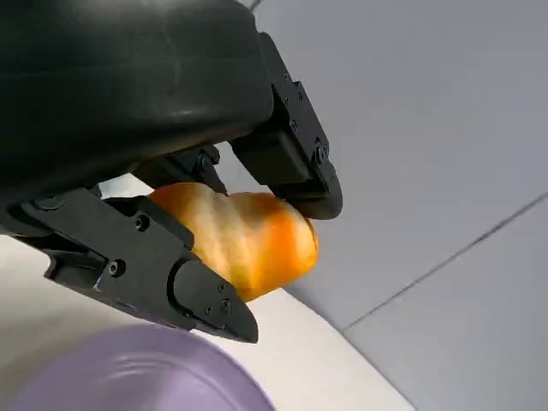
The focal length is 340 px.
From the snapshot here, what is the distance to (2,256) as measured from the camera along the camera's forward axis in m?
0.213

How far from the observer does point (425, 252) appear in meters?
0.392

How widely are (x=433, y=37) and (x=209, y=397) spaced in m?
0.382

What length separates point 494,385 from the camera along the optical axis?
16.34 inches

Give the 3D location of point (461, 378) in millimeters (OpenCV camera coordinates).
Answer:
(232, 220, 424)

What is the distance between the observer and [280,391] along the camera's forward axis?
0.307m

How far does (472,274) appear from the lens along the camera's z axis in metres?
0.386

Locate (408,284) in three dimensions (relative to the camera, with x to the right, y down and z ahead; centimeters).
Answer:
(15.8, 9.5, 40.9)

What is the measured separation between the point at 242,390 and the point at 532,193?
343 millimetres

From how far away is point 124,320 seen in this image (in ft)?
0.796

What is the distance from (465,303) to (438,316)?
35mm

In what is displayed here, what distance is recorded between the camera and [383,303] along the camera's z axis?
16.74 inches

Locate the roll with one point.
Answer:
(244, 241)

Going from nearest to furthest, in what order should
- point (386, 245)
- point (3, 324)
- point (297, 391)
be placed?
point (3, 324) < point (297, 391) < point (386, 245)

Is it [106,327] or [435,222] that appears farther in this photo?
[435,222]

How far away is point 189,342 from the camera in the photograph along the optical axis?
0.767 ft

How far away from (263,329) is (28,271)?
0.219 meters

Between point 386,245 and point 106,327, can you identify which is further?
point 386,245
